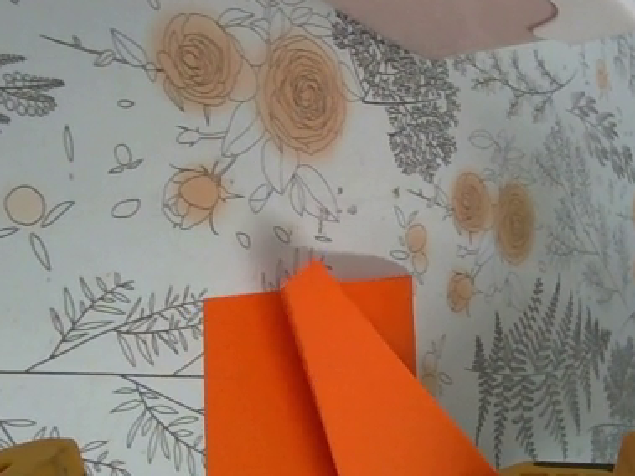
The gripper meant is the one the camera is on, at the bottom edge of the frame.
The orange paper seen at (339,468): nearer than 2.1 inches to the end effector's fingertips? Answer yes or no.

No.

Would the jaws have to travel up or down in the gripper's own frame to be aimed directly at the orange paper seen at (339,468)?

Down.

